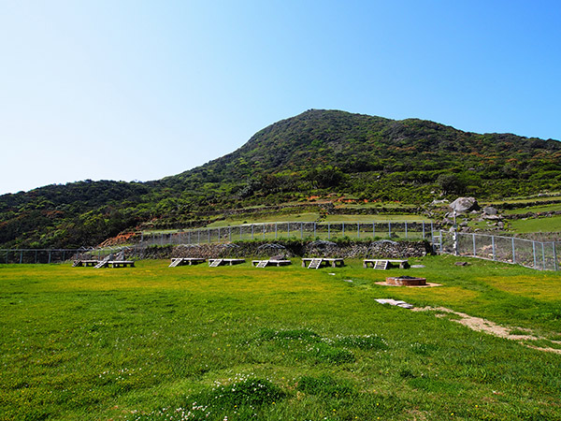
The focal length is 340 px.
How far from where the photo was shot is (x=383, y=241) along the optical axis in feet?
98.1

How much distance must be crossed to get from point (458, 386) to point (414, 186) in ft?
249

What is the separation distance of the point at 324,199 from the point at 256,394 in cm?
6226

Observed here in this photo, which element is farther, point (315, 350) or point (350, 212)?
point (350, 212)

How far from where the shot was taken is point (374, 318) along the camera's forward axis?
9.08 m

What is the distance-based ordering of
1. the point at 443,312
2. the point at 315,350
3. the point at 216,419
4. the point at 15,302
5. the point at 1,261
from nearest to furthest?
1. the point at 216,419
2. the point at 315,350
3. the point at 443,312
4. the point at 15,302
5. the point at 1,261

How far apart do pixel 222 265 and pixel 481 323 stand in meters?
25.9

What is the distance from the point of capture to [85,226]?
68688mm

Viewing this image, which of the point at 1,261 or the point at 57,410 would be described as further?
the point at 1,261

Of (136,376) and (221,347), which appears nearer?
(136,376)

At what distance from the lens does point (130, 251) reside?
143 feet

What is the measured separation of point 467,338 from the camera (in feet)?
24.0

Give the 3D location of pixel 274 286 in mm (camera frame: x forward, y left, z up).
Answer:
(16219, 287, -3599)

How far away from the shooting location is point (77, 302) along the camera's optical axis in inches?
455

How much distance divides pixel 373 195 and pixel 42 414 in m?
68.1

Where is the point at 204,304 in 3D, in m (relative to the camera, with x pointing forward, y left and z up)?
(11.30, 2.51, -3.09)

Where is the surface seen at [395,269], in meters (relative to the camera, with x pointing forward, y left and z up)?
(22.98, -7.73, -3.97)

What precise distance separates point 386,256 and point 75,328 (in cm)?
2536

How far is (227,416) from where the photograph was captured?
13.3 feet

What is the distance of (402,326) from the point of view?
8219 mm

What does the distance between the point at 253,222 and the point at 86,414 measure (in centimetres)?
5139

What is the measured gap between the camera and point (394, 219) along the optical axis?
46.4 metres

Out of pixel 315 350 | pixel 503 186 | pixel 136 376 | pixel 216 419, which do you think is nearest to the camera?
pixel 216 419
